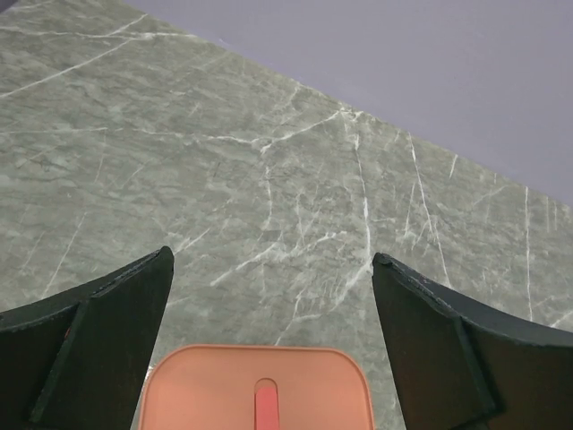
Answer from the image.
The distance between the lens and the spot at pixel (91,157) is 0.34m.
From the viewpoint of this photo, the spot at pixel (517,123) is 0.52m away.
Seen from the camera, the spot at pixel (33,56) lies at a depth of 0.37m.
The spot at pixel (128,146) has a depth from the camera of 0.36m.
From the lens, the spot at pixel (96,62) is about 0.40m away.
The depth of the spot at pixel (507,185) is 0.58m.
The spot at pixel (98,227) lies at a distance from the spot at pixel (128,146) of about 0.10m.
